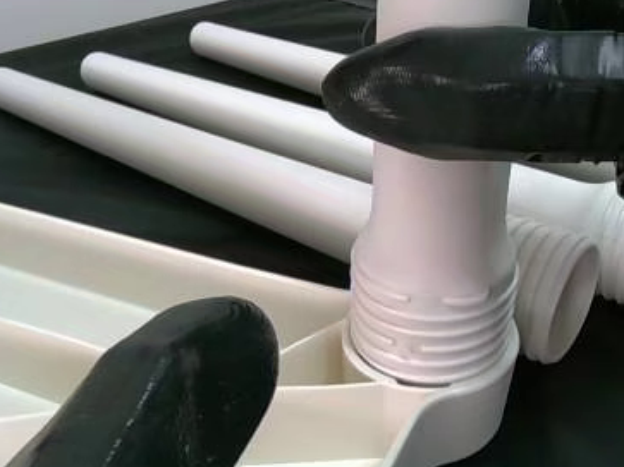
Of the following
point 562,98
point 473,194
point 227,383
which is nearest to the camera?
point 227,383

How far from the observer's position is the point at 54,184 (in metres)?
0.386

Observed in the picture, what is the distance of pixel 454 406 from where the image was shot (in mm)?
208

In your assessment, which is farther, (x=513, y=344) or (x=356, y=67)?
(x=513, y=344)

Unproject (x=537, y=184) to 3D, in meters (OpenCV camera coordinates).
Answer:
(0.095, -0.021, 0.288)

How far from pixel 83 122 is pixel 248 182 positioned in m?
0.130

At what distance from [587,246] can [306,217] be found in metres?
0.116

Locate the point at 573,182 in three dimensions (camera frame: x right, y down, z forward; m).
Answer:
(0.111, -0.022, 0.285)

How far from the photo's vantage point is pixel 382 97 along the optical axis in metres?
0.148

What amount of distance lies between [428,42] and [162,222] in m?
0.223

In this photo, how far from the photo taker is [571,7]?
0.188 metres

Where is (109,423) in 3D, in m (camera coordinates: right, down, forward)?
(-0.019, 0.018, 0.068)

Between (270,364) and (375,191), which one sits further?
(375,191)

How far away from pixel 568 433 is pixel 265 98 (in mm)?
247

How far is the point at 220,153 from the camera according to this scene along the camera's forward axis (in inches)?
13.23

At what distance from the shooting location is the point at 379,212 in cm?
20.3

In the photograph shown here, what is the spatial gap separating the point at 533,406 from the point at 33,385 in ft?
0.554

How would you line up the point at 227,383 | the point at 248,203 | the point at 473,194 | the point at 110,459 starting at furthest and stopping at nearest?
the point at 248,203, the point at 473,194, the point at 227,383, the point at 110,459

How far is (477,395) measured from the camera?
0.210 m

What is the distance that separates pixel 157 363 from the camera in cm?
7.6

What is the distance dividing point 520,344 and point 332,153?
148 millimetres

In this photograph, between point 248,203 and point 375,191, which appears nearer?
point 375,191

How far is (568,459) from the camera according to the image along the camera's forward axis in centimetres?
22.0
